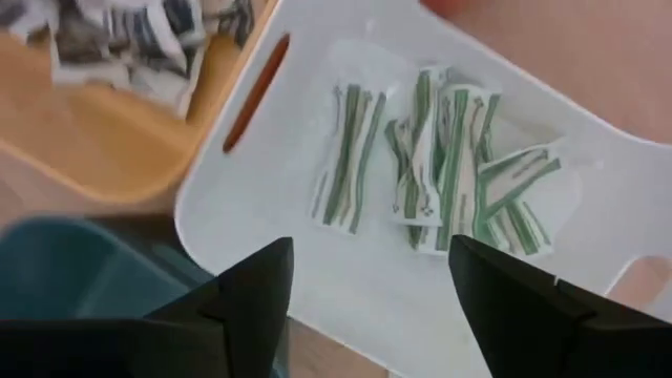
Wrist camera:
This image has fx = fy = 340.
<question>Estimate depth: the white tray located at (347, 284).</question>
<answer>roughly 21.3 cm</answer>
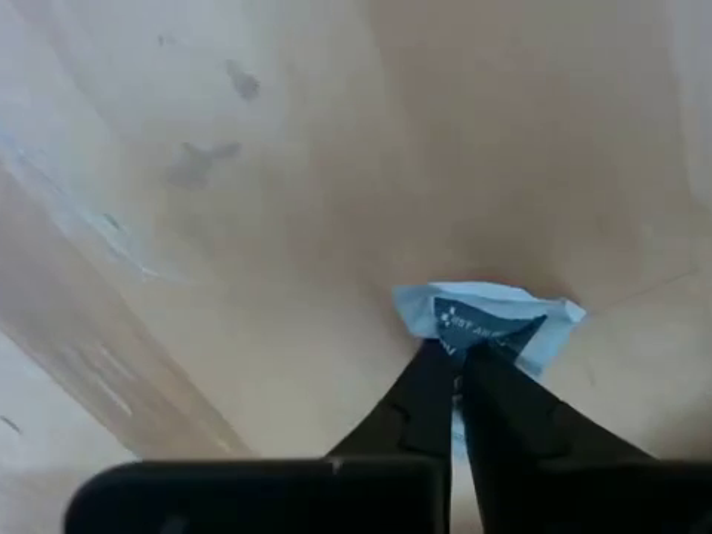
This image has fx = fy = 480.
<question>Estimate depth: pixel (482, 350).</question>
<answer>roughly 9.6 cm</answer>
